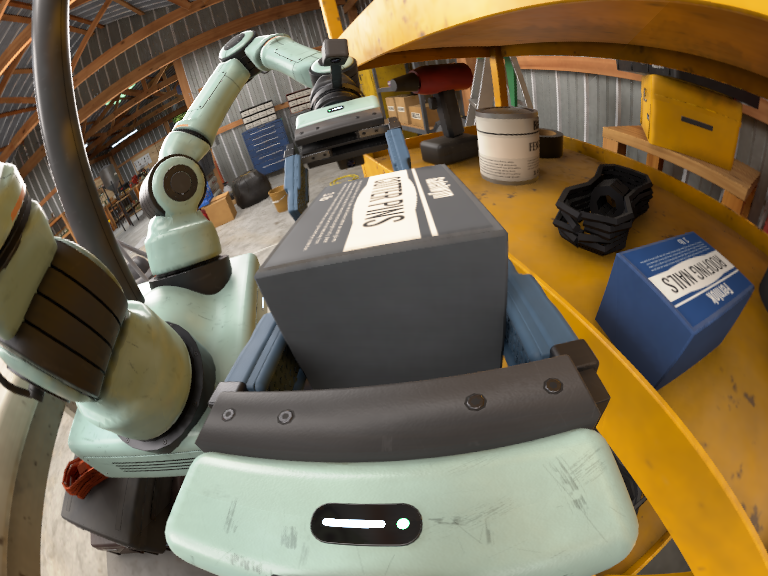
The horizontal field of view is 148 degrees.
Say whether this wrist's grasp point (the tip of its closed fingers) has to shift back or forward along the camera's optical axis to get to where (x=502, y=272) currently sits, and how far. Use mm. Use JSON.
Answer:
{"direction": "back", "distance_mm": 63}

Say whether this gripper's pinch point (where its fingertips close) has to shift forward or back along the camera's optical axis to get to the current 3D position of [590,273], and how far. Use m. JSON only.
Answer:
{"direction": "forward", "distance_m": 0.099}

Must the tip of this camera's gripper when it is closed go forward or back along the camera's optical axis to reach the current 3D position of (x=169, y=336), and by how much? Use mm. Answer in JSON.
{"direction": "forward", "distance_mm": 76}

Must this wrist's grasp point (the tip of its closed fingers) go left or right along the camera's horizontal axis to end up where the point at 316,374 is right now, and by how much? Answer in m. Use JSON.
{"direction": "left", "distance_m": 0.036}

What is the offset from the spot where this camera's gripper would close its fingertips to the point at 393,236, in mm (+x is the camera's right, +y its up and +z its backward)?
(-4, 17, 60)

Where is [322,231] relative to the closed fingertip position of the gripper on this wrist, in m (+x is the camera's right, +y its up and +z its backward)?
(-0.031, 0.022, 0.040)

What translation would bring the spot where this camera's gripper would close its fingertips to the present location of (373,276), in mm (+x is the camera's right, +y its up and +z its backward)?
(-10, 4, 60)

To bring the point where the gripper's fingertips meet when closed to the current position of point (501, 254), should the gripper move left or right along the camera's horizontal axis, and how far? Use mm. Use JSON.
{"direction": "right", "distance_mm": 30}

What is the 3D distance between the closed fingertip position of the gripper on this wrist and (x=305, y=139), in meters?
0.215

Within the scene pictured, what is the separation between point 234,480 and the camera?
0.048m

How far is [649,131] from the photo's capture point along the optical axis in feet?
1.956

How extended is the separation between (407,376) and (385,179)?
11.4 centimetres

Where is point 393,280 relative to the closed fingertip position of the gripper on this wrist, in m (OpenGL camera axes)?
(-0.004, 0.002, 0.060)

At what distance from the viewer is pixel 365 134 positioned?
0.932 feet

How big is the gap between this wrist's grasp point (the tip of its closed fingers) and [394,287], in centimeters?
5.8

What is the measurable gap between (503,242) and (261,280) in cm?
8.0

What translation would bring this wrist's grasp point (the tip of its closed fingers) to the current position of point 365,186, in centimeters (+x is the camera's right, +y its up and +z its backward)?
(-1.8, 5.9, -1.1)

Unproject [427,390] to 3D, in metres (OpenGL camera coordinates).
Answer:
(0.010, -0.023, -0.063)

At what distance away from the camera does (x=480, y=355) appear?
0.111 metres

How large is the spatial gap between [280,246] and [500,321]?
0.088m
